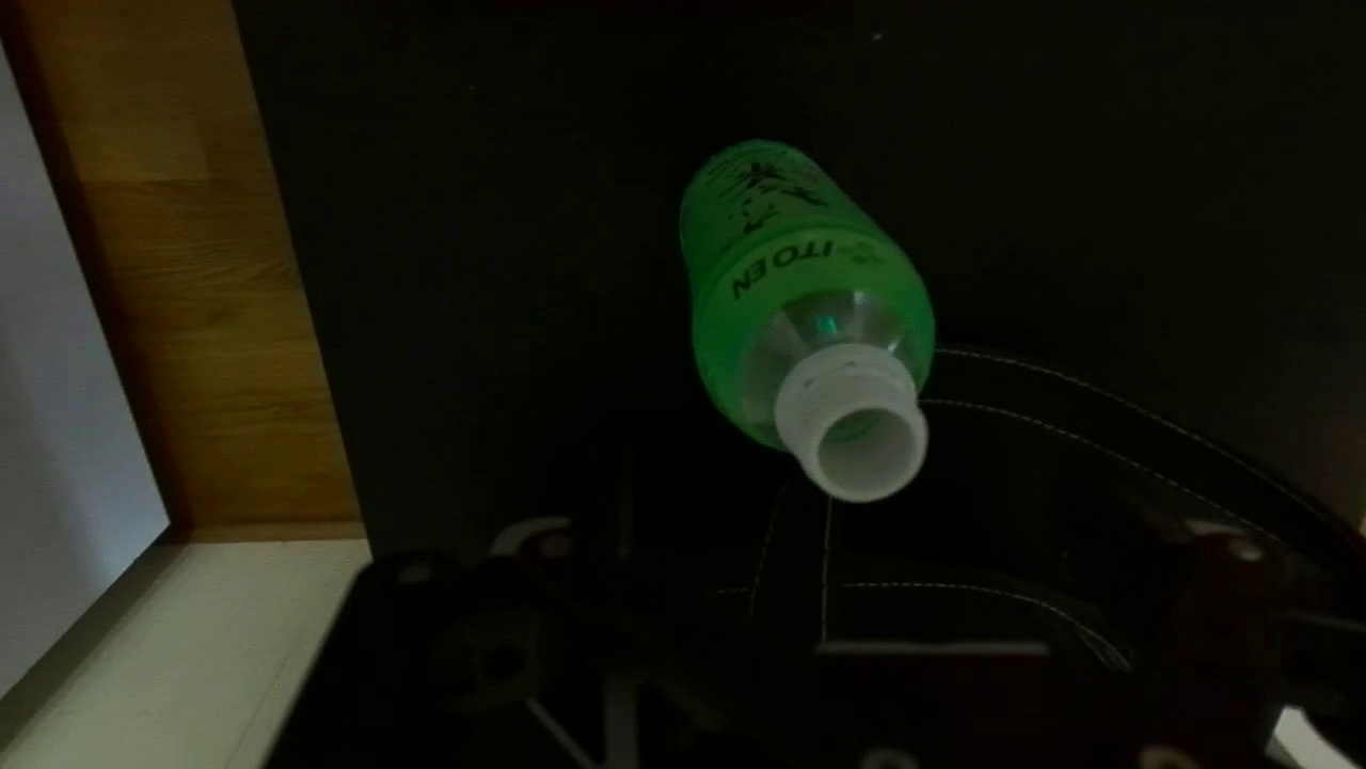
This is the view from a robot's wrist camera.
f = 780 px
the white cap real width (cm):
3.1
the bottle camera range (cm):
18.7
dist the white cap @ (851,382) to the bottle @ (813,316) (cm):
2.6
distance from camera to the white cap (cm):
16.7
